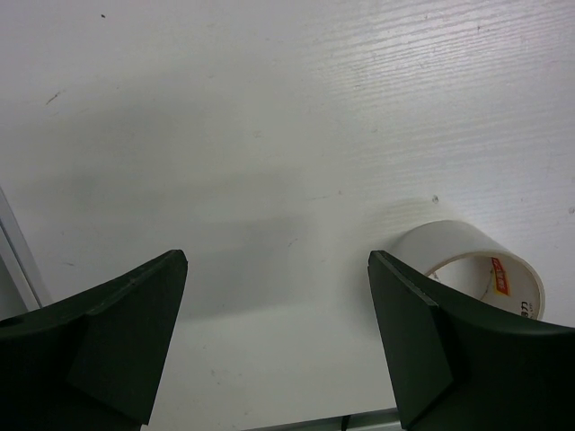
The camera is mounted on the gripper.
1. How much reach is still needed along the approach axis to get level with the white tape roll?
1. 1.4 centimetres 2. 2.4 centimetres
2
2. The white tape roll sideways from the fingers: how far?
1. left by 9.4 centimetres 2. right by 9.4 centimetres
2
